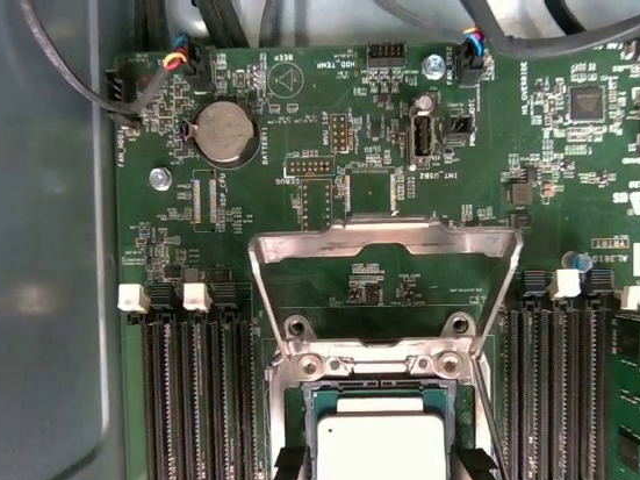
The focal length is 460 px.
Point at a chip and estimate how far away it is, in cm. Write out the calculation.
Position in the image: (588, 99)
Opposite edges: (587, 86), (587, 121)
Size in pixels = 121 - 86 = 35 px
True size ≈ 1.2 cm
Depth = focal length * true size / size in pixels = 460 * 1.2 / 35 = 15.8 cm
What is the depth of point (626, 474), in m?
0.14
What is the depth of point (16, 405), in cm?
11.6
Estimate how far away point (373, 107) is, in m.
0.16
